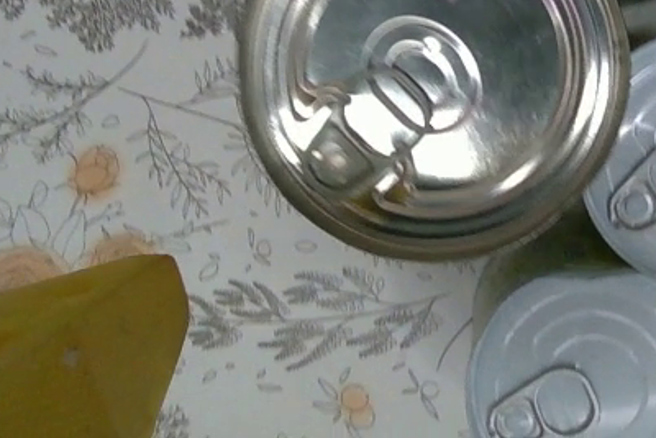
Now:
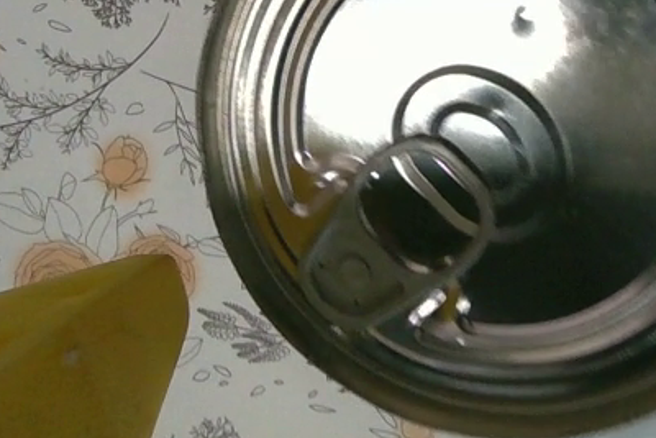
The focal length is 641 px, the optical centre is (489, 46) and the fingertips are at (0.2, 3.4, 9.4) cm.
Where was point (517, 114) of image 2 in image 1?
[445, 49]
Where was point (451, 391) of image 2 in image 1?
[402, 241]
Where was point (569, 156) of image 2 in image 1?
[478, 75]
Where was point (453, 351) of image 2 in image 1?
[404, 212]
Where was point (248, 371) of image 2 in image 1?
[201, 358]
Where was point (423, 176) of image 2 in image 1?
[385, 91]
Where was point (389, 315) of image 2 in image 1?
[363, 187]
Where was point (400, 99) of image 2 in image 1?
[369, 41]
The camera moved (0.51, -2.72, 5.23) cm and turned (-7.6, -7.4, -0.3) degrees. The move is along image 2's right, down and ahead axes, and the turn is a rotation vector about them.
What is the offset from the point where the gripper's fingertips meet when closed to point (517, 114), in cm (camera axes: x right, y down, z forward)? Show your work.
Same point in image 1: (445, 49)
Lens distortion: small
Without the rotation = (445, 49) rotated by (7.6, 7.4, 0.3) degrees = (528, -37)
Disparity in y = -37 - 114 = -151 px
Pixels from centre = -37 - 46 = -83 px
Depth = (focal length * move down - pixels from centre * move ahead) / disparity = (641 * (-2.72) - (-83) * 5.23) / (-151) = (-1743.52 - (-434.09)) / (-151) = -1309.43 / (-151) = 8.7 cm
Right of the camera = (x - centre x) * depth / focal length = (517 - 489) * 8.7 / 641 = 0.4 cm
Down from the camera = (y - centre y) * depth / focal length = (114 - 46) * 8.7 / 641 = 0.9 cm
Offset = (right, down, depth) - fingertips = (0.4, 0.9, 8.7) - (0.2, 3.4, 9.4) = (0.2, -2.5, -0.7) cm
Is that point where the fingertips would close? no
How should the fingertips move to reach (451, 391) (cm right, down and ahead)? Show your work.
Same point in image 1: (402, 241)
Lens distortion: small
Without the rotation = (402, 241) rotated by (7.6, 7.4, 0.3) degrees = (486, 150)
Disparity in y = 150 - 391 = -241 px
Pixels from centre = 150 - 46 = 104 px
Depth = (focal length * move down - pixels from centre * move ahead) / disparity = (641 * (-2.72) - 104 * 5.23) / (-241) = (-1743.52 - 543.92) / (-241) = -2287.44 / (-241) = 9.5 cm
Right of the camera = (x - centre x) * depth / focal length = (451 - 489) * 9.5 / 641 = -0.6 cm
Down from the camera = (y - centre y) * depth / focal length = (391 - 46) * 9.5 / 641 = 5.1 cm
Offset = (right, down, depth) - fingertips = (-0.6, 5.1, 9.5) - (0.2, 3.4, 9.4) = (-0.8, 1.7, 0.1) cm
Is that point where the fingertips would close? maybe
